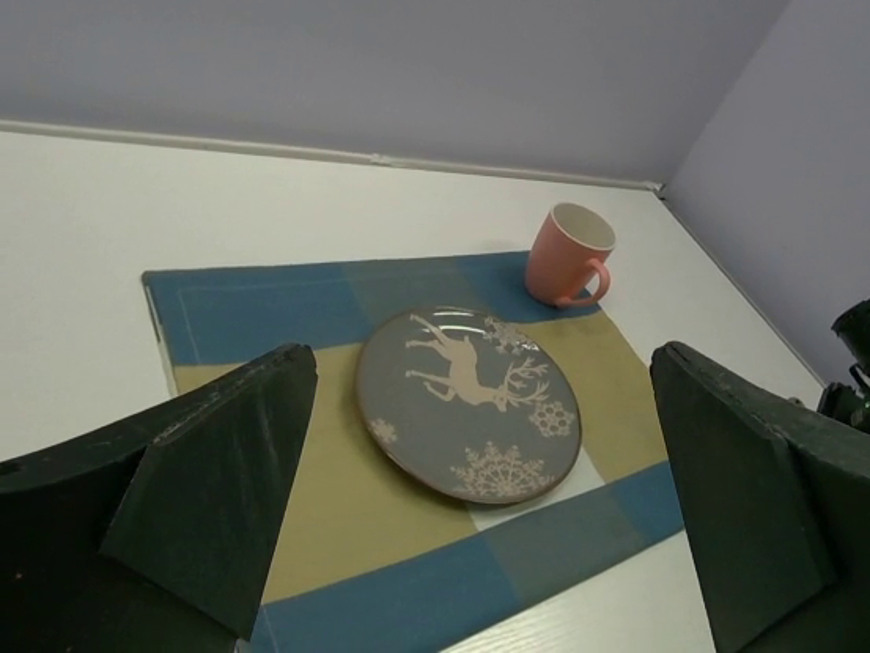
**Question:** How close are the fingertips to the plate at <472, 402>, distance-wise?
**Answer:** 417 millimeters

